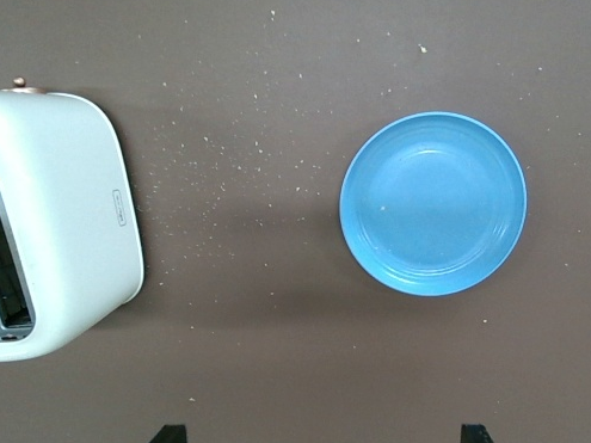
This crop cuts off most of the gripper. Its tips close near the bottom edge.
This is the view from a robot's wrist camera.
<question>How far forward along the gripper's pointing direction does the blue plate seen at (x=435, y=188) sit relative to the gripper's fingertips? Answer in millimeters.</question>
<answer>347 millimeters</answer>
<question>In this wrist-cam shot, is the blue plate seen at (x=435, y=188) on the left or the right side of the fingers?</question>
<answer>right</answer>
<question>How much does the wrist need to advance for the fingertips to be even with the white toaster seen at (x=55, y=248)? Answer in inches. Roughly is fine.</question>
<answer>9 inches</answer>
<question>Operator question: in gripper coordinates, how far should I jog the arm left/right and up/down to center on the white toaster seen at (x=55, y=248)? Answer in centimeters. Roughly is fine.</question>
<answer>24 centimeters left, 5 centimeters up</answer>
